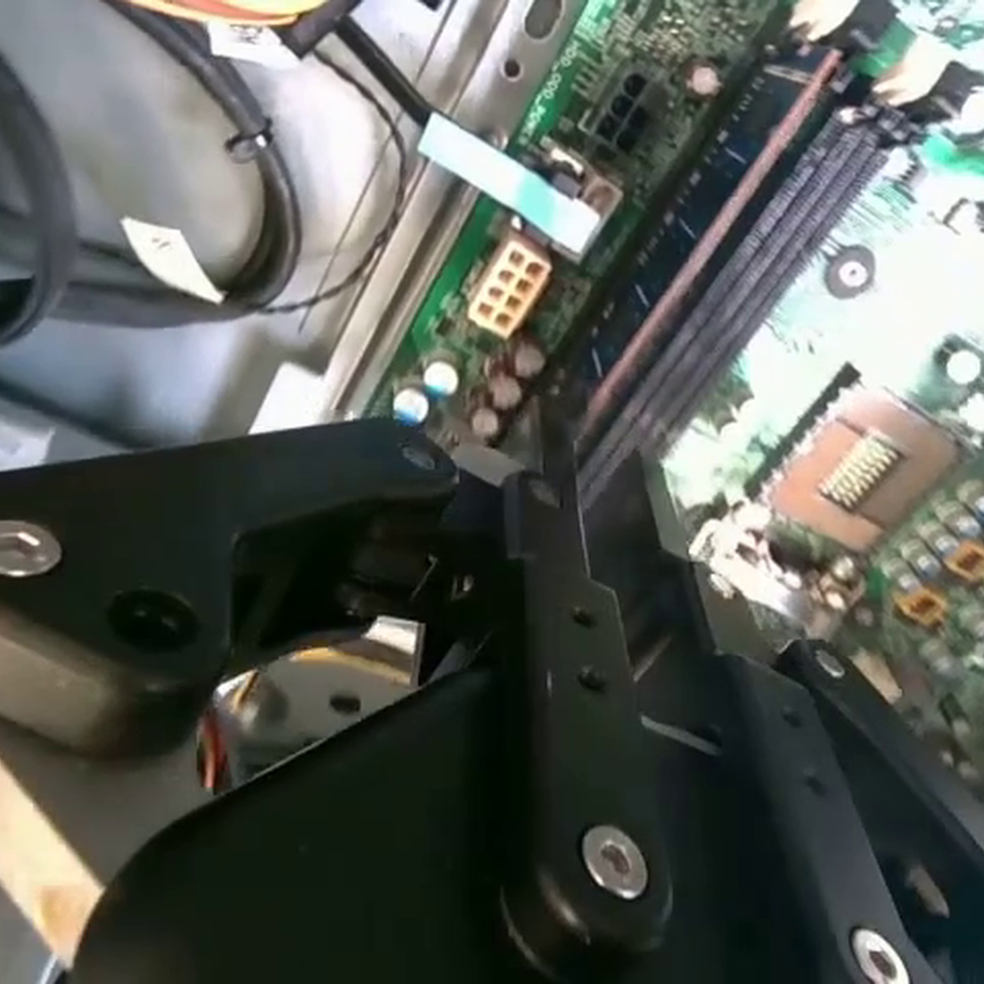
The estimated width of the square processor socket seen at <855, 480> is 4.0 cm.
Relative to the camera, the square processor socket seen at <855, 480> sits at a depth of 21.3 cm.
